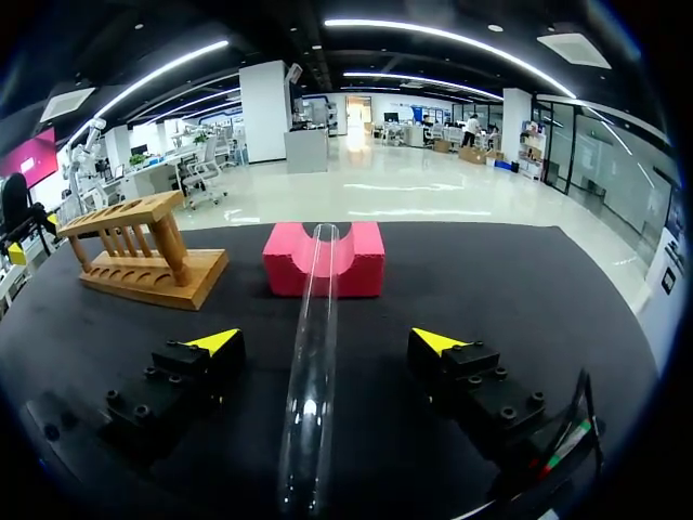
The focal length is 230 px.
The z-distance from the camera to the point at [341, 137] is 17 ft.
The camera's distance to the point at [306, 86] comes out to 16 ft.
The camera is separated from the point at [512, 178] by 12 ft.
